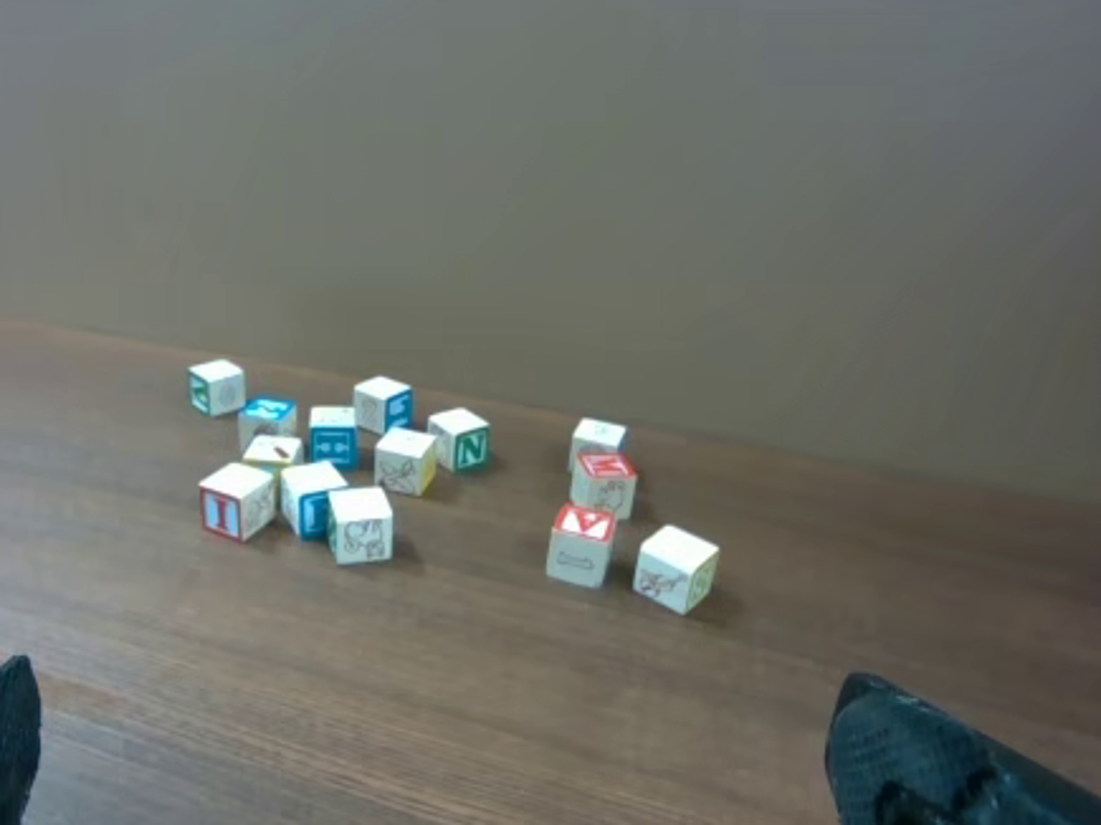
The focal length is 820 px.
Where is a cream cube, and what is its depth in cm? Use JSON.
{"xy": [677, 565], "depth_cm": 41.4}
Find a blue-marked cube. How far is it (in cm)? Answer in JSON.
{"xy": [310, 479], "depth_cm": 46.6}
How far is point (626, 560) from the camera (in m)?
0.461
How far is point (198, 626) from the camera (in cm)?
39.3
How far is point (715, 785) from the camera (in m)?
0.324
